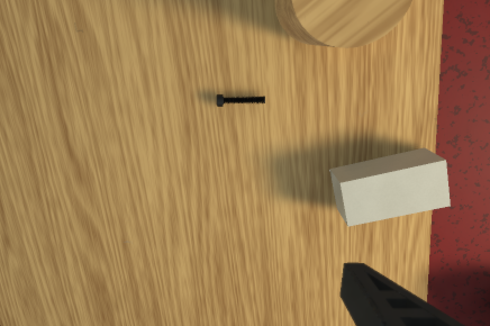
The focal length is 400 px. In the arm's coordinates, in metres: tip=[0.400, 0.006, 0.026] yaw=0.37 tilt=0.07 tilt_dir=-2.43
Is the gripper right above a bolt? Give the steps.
Bolt: pixel (238, 100)
Where the gripper would land: (191, 168)
Offset right in the image ≈ 0.024 m
Offset up in the image ≈ 0.038 m
Image right, in the arm's axes = (cos(yaw), sin(yaw)) = (cos(0.37), sin(0.37)) = (0.932, 0.362)
Image up, in the arm's axes = (-sin(yaw), cos(yaw)) = (-0.362, 0.932)
Move = offset right × image right + offset up × image up = 0.024 × (0.932, 0.362) + 0.038 × (-0.362, 0.932) = (0.009, 0.044) m
Target = tip + move = (0.400, 0.006) + (0.009, 0.044) = (0.409, 0.050) m
Length of the move = √(0.009² + 0.044²) = 0.045 m
Lined up (within 0.02 m)? 0.045 ≥ 0.02, so no
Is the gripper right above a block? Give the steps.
Block: pixel (390, 187)
Where the gripper would land: (191, 168)
Offset right in the image ≈ 0.097 m
Offset up in the image ≈ 0.000 m
Image right, in the arm's axes = (cos(yaw), sin(yaw)) = (cos(0.37), sin(0.37)) = (0.932, 0.362)
Image up, in the arm's axes = (-sin(yaw), cos(yaw)) = (-0.362, 0.932)
Move = offset right × image right + offset up × image up = 0.097 × (0.932, 0.362) + 0.000 × (-0.362, 0.932) = (0.090, 0.035) m
Target = tip + move = (0.400, 0.006) + (0.090, 0.035) = (0.490, 0.041) m
Length of the move = √(0.090² + 0.035²) = 0.097 m
Lined up (within 0.02 m)? 0.097 ≥ 0.02, so no
